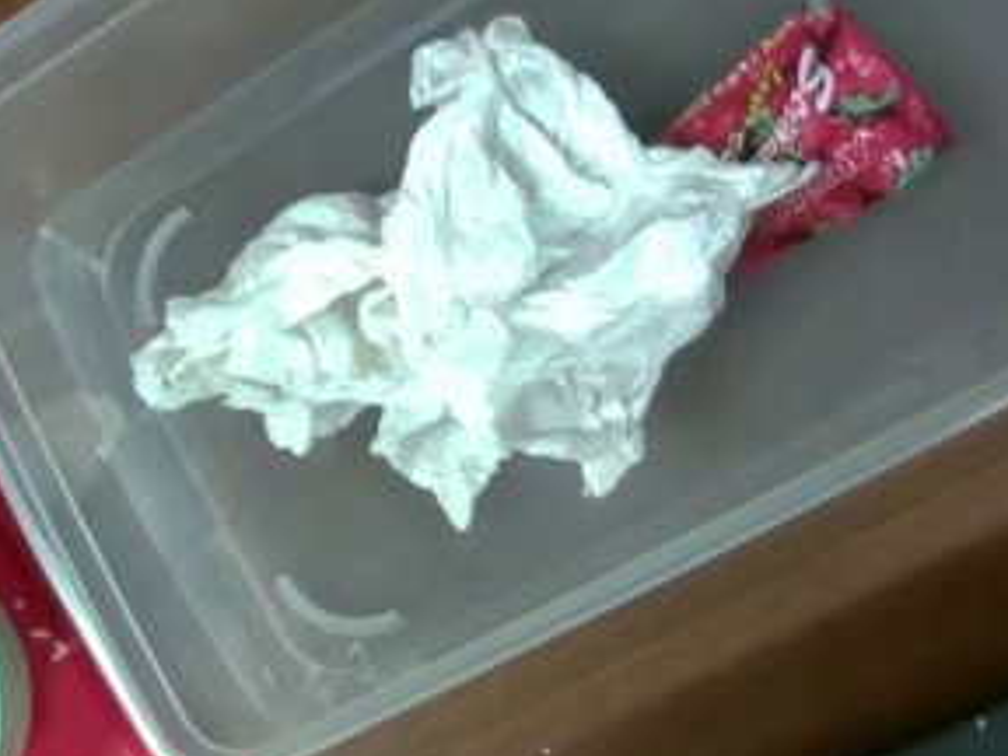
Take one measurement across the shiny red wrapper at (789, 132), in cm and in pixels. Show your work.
True size ≈ 5.3 cm
Endpoints: (735, 68), (859, 215)
Size in pixels = √((859 − 735)² + (215 − 68)²) = 192 px
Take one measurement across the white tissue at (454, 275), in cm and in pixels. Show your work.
True size ≈ 10.8 cm
Endpoints: (318, 196), (653, 391)
Size in pixels = √((653 − 318)² + (391 − 196)²) = 388 px
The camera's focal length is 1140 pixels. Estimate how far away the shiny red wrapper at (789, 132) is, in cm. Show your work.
Depth = focal length × true size / size in pixels = 1140 × 5.3 / 192 = 31.5 cm
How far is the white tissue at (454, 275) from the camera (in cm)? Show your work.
Depth = focal length × true size / size in pixels = 1140 × 10.8 / 388 = 31.7 cm
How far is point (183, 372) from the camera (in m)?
0.324
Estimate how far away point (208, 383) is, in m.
0.327
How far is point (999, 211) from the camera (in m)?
0.313
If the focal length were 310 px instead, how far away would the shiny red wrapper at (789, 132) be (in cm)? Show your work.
Depth = focal length × true size / size in pixels = 310 × 5.3 / 192 = 8.6 cm
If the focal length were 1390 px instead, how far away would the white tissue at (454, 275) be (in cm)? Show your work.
Depth = focal length × true size / size in pixels = 1390 × 10.8 / 388 = 38.7 cm
